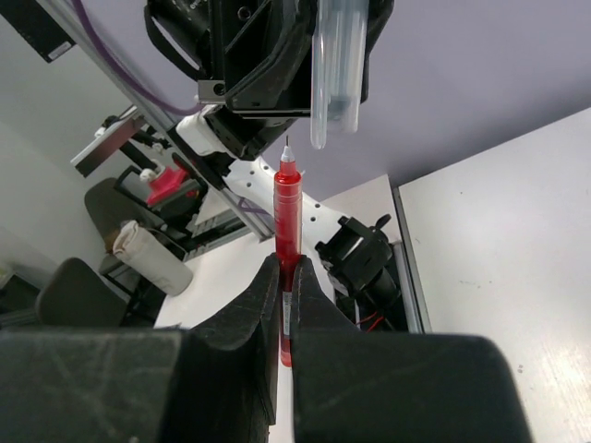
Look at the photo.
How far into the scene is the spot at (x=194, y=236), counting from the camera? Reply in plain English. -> Looking through the camera, the spot at (x=194, y=236) is about 106 centimetres away.
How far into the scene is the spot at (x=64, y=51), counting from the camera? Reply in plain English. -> Looking through the camera, the spot at (x=64, y=51) is about 78 centimetres away.
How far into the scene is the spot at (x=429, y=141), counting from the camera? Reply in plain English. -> Looking through the camera, the spot at (x=429, y=141) is about 71 centimetres away.
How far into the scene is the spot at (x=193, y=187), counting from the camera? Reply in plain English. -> Looking through the camera, the spot at (x=193, y=187) is about 139 centimetres away.
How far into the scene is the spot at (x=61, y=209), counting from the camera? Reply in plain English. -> Looking through the camera, the spot at (x=61, y=209) is about 233 centimetres away.
